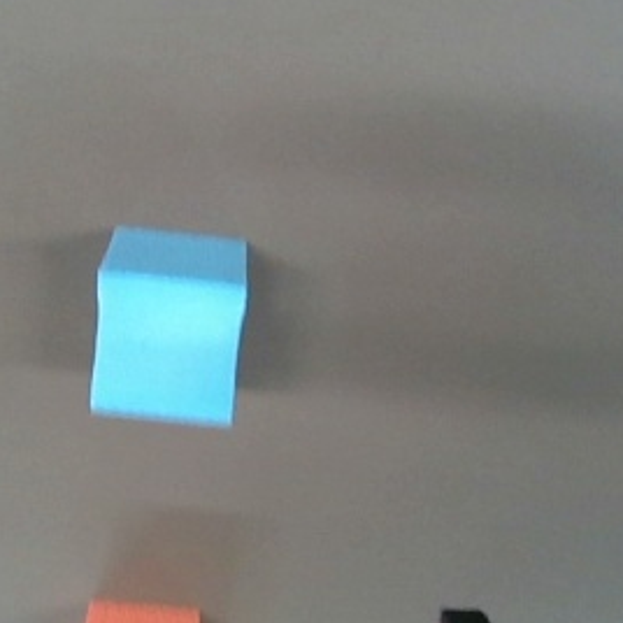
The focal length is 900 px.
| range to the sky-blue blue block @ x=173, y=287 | 14 inches |
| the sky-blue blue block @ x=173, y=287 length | 3 inches |
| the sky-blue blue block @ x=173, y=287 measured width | 2 inches |
